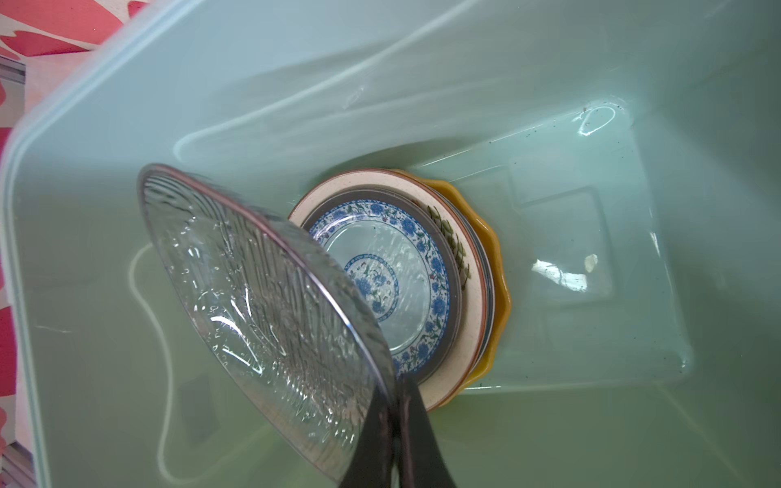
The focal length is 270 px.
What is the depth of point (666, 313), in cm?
19.7
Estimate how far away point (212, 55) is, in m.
0.102
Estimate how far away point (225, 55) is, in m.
0.103
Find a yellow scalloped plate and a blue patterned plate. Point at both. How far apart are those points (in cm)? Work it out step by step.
Yellow scalloped plate: pixel (500, 312), depth ~ 21.2 cm
Blue patterned plate: pixel (372, 229), depth ~ 22.4 cm
Difference in the image plane ~ 11.7 cm
Depth difference = 22.4 - 21.2 = 1.2 cm
Distance = sqrt(difference in the image plane**2 + depth difference**2) = sqrt(11.7**2 + 1.2**2) = 11.8 cm
